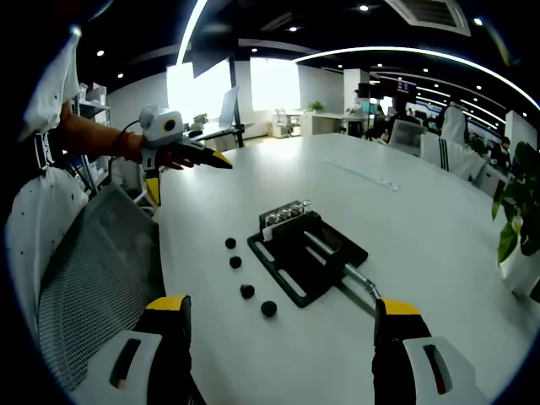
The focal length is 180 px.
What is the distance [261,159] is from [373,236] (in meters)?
0.515

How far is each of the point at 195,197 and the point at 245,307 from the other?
0.355m

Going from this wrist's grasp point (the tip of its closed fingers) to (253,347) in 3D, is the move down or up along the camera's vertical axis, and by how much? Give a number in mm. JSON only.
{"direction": "down", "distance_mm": 84}

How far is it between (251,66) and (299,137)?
445.0cm

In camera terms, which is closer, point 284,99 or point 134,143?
point 134,143

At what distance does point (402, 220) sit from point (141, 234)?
1.833ft

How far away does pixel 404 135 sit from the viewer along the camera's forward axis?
1.557 metres

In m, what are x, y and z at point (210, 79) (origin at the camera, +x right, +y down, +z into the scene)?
(-1.649, -3.274, 3.189)

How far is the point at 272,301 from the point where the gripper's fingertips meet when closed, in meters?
0.079

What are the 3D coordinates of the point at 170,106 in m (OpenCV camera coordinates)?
(-2.543, -2.533, 3.053)

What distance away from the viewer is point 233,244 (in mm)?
288

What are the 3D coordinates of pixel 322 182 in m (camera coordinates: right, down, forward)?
(0.121, -0.088, 0.477)

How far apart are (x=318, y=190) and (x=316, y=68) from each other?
6293 mm

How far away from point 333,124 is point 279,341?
4644mm

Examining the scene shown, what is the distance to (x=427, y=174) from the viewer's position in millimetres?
548

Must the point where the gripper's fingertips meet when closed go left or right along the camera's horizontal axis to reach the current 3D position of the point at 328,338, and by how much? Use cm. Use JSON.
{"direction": "right", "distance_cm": 5.2}

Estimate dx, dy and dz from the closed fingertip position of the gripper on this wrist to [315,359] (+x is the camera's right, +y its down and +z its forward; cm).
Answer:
(3.4, 9.0, 1.5)

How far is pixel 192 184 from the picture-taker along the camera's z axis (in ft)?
1.726

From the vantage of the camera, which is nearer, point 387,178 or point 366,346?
point 366,346

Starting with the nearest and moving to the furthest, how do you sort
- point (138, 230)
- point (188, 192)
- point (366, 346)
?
point (366, 346)
point (138, 230)
point (188, 192)

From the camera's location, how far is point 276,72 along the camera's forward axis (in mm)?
3943

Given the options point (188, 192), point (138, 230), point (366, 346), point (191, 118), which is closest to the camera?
point (366, 346)

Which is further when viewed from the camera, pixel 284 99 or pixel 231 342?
pixel 284 99

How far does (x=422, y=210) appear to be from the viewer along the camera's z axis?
1.127 feet

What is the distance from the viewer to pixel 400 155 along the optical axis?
0.741 metres

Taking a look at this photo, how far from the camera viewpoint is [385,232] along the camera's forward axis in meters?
0.295

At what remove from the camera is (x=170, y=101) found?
2.991 m
